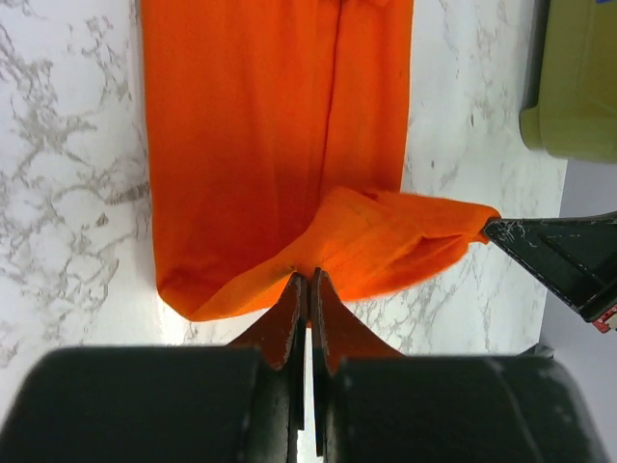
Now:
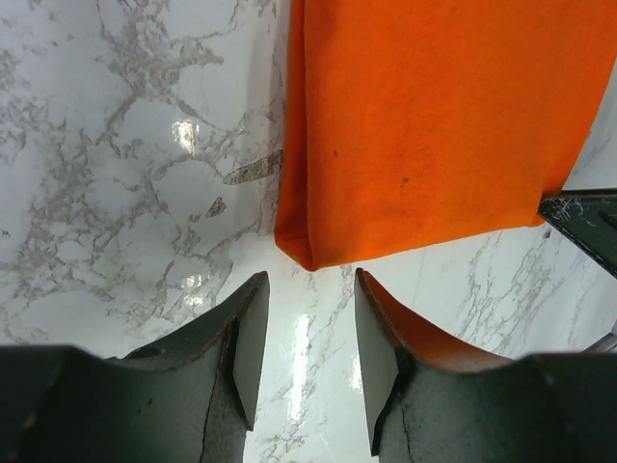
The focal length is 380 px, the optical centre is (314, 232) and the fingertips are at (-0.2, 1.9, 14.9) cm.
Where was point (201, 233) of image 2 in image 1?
[92, 238]
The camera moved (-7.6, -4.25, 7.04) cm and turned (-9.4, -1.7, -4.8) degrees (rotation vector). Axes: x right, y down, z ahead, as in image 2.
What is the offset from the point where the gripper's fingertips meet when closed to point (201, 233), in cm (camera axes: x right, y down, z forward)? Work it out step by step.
Same point in image 1: (92, 238)
Lens distortion: small
With the camera's turn undone = (92, 238) rotated by (9.4, 1.7, 4.8) degrees = (107, 158)
Shift in x = 107 - 201 = -94 px
Pixels from centre = 107 - 314 = -207 px
Depth = (focal length · move right - pixels from centre · move ahead) / shift = (380 · (-7.6) - (-207) · 7.04) / (-94) = (-2888 - (-1457.28)) / (-94) = -1430.72 / (-94) = 15.2 cm
Right of the camera = (x - centre x) · depth / focal length = (201 - 314) · 15.2 / 380 = -4.5 cm
Down from the camera = (y - centre y) · depth / focal length = (233 - 232) · 15.2 / 380 = 0.0 cm
From the fingertips = (right, down, depth) - fingertips = (-4.5, 0.0, 15.2) - (-0.2, 1.9, 14.9) = (-4.3, -1.9, 0.3) cm
If I closed now, would that point be between the fingertips? no
